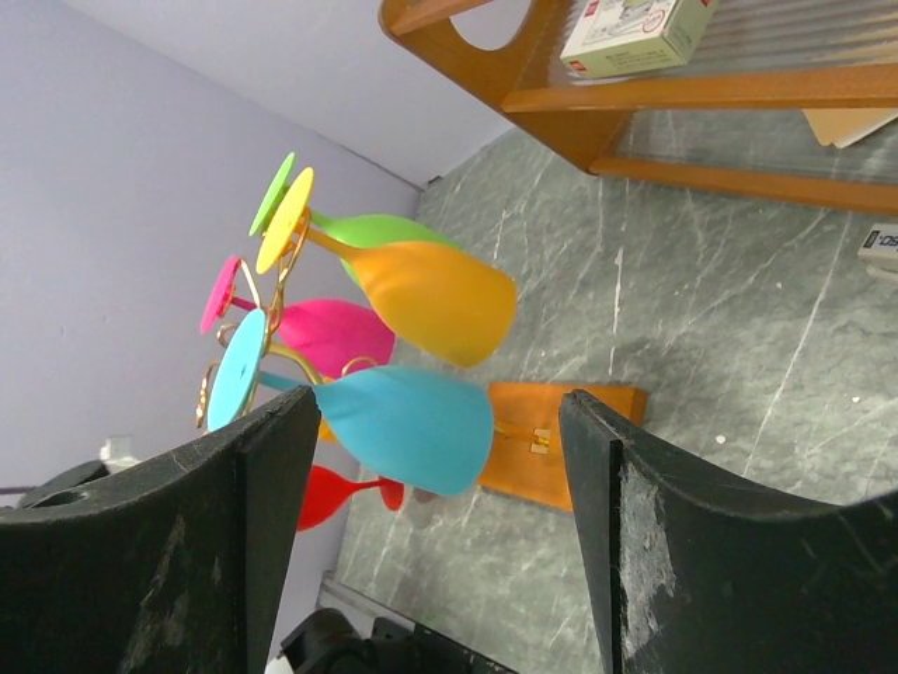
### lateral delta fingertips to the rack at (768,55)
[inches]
7.4 inches to the right

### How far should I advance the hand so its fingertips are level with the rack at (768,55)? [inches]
10.2 inches

